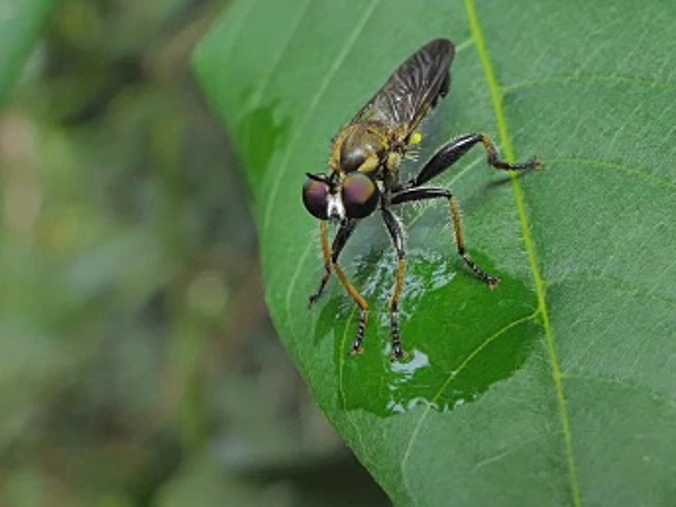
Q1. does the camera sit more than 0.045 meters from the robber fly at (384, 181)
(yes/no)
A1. yes

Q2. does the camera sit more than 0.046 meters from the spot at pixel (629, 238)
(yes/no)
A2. yes

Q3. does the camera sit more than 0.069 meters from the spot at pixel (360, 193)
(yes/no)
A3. yes

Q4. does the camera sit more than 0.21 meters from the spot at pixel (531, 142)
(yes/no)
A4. no

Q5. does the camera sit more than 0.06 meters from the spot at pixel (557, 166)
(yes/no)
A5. yes

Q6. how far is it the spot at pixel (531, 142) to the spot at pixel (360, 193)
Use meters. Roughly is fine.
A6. 0.01 meters

